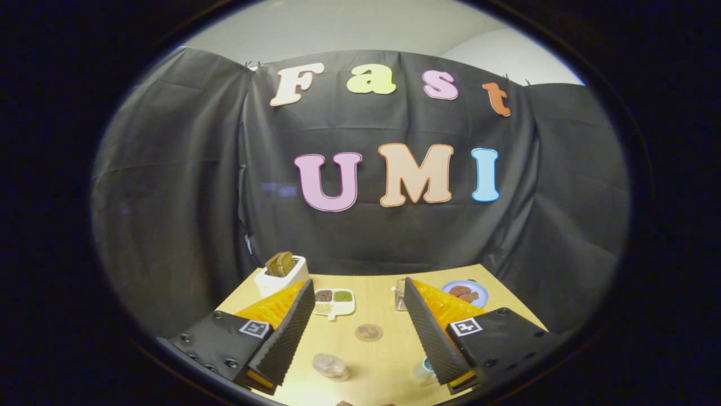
Query: The spot at pixel column 483, row 169 is how far from the camera?
A. 22 inches
B. 15 inches
C. 10 inches
D. 31 inches
Result: D.
Query: depth of the spot at pixel column 504, row 136
A. 60 inches
B. 7 inches
C. 30 inches
D. 15 inches
Result: C.
Query: Estimate depth: the spot at pixel column 382, row 280.
A. 28 inches
B. 61 inches
Result: A.
Query: Not the pixel distance, the real one: how far is the spot at pixel column 465, row 96 from the spot at pixel column 274, row 118?
A. 21 inches
B. 41 inches
Result: B.
